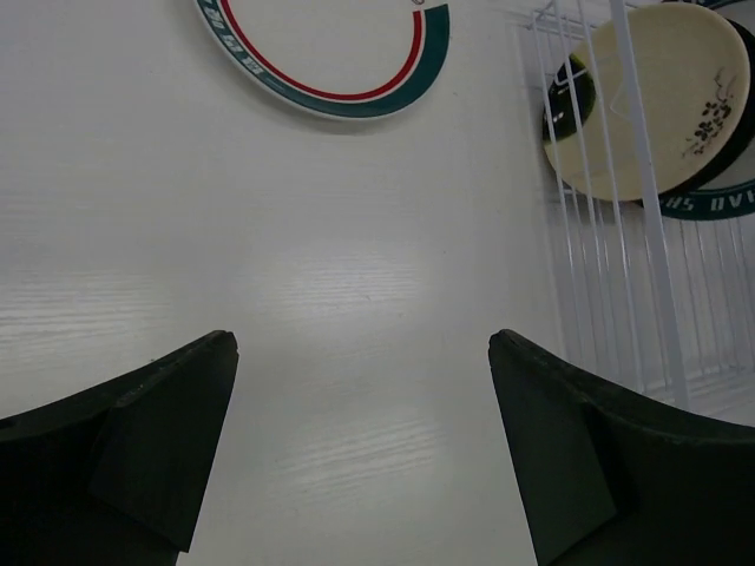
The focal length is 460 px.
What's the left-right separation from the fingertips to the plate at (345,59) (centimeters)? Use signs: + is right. -2.0
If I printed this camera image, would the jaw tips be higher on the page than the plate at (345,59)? no
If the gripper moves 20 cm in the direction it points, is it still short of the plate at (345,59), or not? yes
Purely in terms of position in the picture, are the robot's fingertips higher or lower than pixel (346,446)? higher
